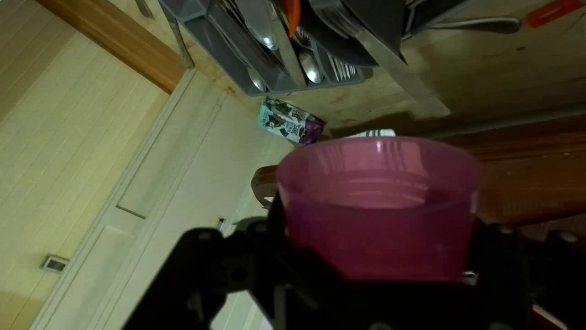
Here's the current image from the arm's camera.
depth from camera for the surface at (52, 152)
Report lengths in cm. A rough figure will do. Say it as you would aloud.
two hundred twenty-one centimetres
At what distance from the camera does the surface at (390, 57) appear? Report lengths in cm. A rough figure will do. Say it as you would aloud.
thirty-one centimetres
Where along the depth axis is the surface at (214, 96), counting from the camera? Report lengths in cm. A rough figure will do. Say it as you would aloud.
two hundred six centimetres
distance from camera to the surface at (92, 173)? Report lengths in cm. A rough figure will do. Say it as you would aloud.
two hundred thirty-three centimetres
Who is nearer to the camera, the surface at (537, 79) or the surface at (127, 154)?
the surface at (537, 79)
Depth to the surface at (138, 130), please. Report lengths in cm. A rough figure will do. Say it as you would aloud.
two hundred fifty-nine centimetres
